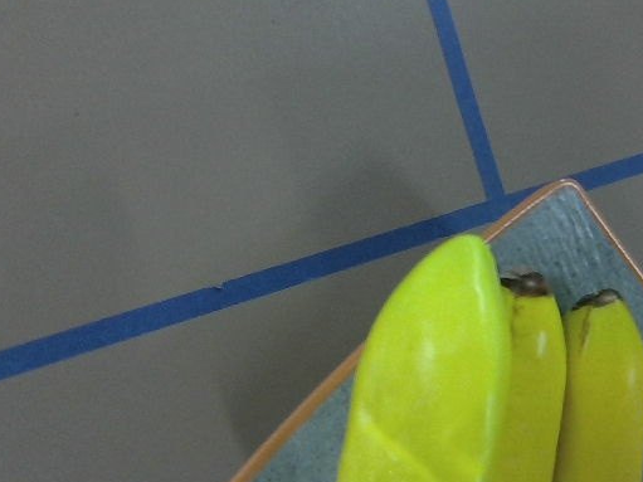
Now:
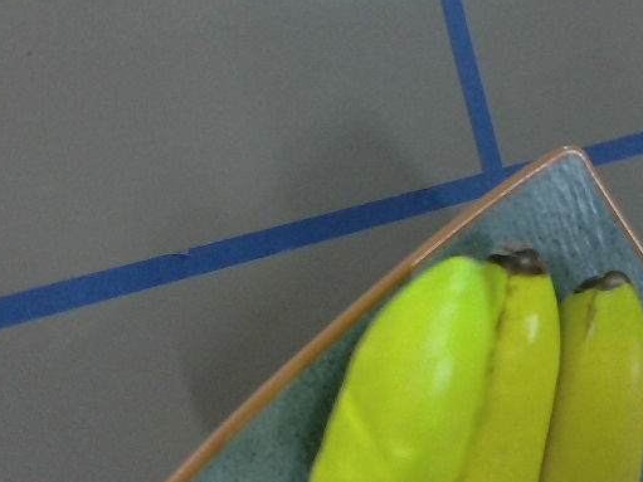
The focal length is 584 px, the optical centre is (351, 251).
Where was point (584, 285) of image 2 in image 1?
[580, 302]
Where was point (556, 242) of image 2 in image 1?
[558, 264]
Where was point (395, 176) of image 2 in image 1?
[407, 208]
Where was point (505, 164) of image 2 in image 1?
[507, 191]
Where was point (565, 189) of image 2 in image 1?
[563, 217]
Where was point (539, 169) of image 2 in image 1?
[538, 200]
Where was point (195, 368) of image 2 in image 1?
[232, 391]
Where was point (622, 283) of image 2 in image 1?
[614, 300]
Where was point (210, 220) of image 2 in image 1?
[241, 256]
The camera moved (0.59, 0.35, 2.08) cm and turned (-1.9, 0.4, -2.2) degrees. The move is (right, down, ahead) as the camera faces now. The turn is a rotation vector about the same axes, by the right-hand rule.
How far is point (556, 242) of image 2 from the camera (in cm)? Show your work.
Match in image 1: (558, 264)
Lens distortion: small
With the camera's turn undone = (558, 264) rotated by (1.9, -0.4, 2.2) degrees = (553, 252)
Disparity in y = 252 - 242 = 10 px
Pixels from centre = 252 - 251 = 1 px
Depth = (focal length × move down - pixels from centre × move ahead) / disparity = (584 × 0.35 - 1 × 2.08) / 10 = (204.4 - 2.08) / 10 = 202.32 / 10 = 20.2 cm
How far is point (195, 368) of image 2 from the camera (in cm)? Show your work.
Match in image 1: (232, 391)
Lens distortion: small
With the camera's turn undone = (232, 391) rotated by (1.9, -0.4, 2.2) degrees = (224, 366)
Disparity in x = 224 - 195 = 29 px
Pixels from centre = 224 - 351 = -127 px
Depth = (focal length × move right - pixels from centre × move ahead) / disparity = (584 × 0.59 - (-127) × 2.08) / 29 = (344.56 - (-264.16)) / 29 = 608.72 / 29 = 21.0 cm
